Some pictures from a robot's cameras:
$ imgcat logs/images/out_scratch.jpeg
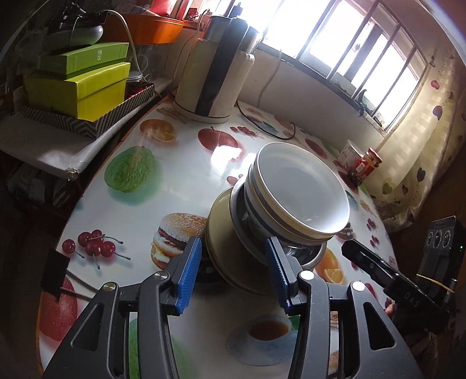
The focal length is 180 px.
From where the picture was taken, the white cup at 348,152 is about 20.8 in away.
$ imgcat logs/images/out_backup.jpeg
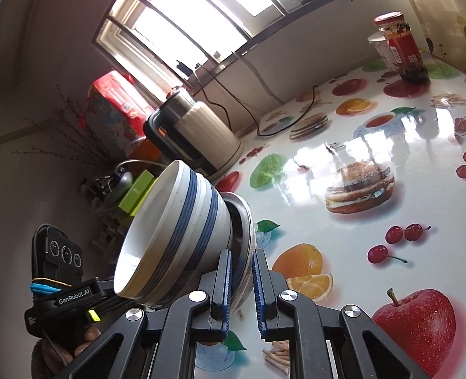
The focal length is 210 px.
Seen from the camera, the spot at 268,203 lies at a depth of 12.6 in.
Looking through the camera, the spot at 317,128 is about 14.4 in away.
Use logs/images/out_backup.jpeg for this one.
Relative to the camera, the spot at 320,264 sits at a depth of 7.4 in.
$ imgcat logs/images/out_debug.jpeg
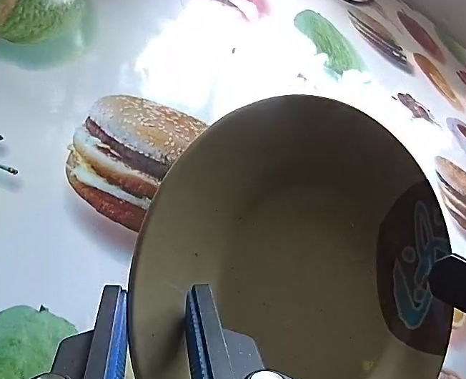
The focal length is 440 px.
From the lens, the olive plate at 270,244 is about 6.0 in away.
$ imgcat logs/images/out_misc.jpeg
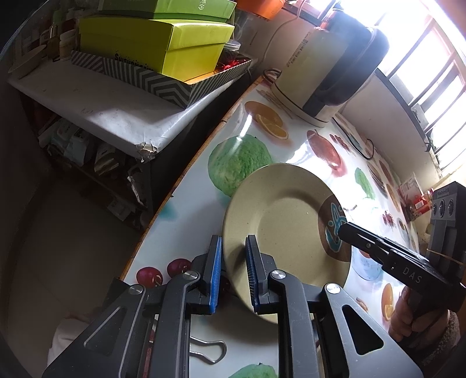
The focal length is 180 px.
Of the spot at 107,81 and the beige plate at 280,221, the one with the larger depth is the spot at 107,81.
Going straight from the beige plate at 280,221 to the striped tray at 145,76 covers 9.0 in.
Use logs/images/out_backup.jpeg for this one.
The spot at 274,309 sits 2.8 in from the camera.
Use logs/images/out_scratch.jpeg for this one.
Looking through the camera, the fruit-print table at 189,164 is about 10.7 in away.
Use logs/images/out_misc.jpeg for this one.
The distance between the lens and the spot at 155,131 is 6.6 in.
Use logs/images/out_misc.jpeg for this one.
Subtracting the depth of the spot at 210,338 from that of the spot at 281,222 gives 1.9 in.
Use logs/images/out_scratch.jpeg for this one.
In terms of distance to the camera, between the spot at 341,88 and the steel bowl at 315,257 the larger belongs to the spot at 341,88.
